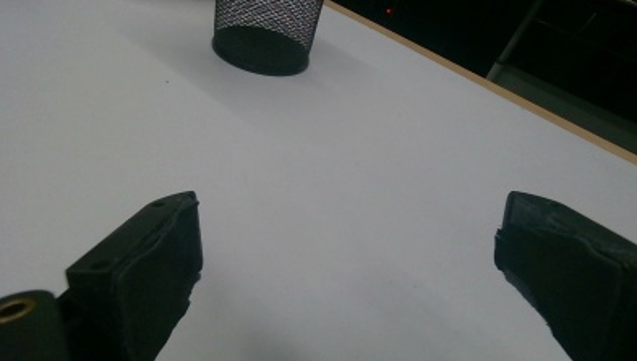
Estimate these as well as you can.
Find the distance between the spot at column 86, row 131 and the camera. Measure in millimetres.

185 mm

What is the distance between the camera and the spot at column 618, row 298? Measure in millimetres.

61 mm

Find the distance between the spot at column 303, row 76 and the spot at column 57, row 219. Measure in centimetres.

20.5 cm

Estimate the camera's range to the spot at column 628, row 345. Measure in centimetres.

6.0 cm

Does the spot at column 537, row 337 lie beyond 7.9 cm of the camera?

yes

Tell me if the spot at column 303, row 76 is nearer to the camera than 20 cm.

no

